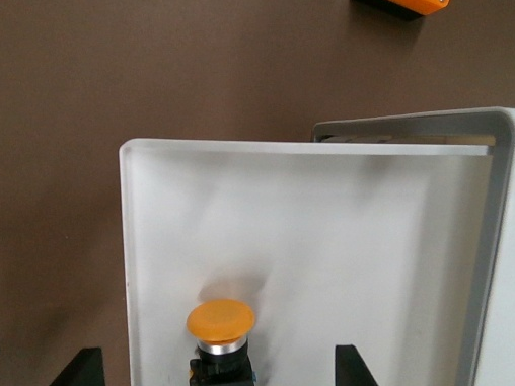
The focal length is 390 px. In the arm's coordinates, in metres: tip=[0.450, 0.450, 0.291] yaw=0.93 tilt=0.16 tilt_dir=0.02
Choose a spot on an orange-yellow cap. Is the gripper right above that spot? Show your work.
Orange-yellow cap: at (219, 320)
Spot straight below the gripper: (214, 278)
Error right in the image ≈ 0.002 m
Error up in the image ≈ -0.016 m
Image right, in the arm's axes = (cos(yaw), sin(yaw)) = (cos(0.93), sin(0.93)) = (0.598, 0.802)
Image up, in the arm's axes = (-sin(yaw), cos(yaw)) = (-0.802, 0.598)
Move = error right × image right + error up × image up = 0.002 × (0.598, 0.802) + (-0.016) × (-0.802, 0.598) = (0.014, -0.008) m
New position = tip + move = (0.450, 0.450) + (0.014, -0.008) = (0.464, 0.442) m
Distance to move = √(0.014² + (-0.008)²) = 0.016 m
Lined up (within 0.02 m)? 0.016 < 0.02, so yes
